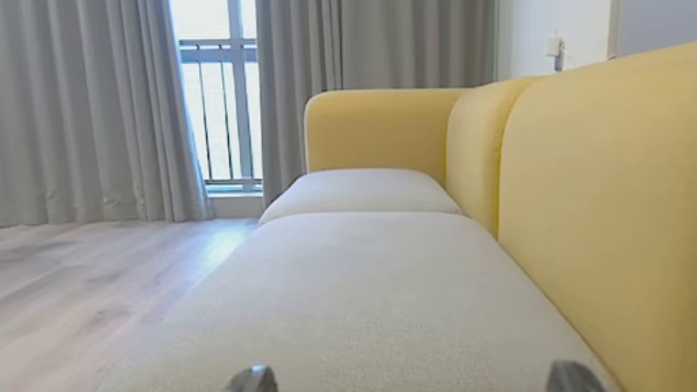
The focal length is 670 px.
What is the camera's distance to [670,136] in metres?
0.66

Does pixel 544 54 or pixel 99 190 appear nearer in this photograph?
pixel 544 54

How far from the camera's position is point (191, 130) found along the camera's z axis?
393.4 cm

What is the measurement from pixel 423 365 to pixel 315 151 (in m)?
2.37

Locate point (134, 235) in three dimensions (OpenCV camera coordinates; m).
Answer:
(-1.085, 0.211, 3.524)

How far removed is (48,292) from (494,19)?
2595mm

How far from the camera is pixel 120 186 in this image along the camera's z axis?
154.34 inches

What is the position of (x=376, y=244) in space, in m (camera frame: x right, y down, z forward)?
(0.049, 0.087, 1.198)

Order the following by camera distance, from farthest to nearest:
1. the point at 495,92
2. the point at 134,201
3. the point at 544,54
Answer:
the point at 134,201, the point at 544,54, the point at 495,92

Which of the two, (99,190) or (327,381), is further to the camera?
(99,190)

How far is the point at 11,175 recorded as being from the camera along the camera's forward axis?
3.91 meters

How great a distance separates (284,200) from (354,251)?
958 millimetres

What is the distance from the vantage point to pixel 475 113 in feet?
6.89

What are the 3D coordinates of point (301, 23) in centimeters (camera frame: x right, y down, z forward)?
(-23.8, -88.3, 379.7)

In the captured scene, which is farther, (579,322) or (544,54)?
(544,54)

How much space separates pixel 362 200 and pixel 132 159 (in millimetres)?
2371

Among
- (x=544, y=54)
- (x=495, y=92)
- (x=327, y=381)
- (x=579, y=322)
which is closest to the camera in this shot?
(x=327, y=381)

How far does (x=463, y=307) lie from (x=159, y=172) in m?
3.32

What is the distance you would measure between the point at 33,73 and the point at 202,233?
4.262ft

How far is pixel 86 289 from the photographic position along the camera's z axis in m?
2.46

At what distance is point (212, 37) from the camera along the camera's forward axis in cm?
396.4

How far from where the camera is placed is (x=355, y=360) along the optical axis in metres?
0.67

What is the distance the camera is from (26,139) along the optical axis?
3898 mm
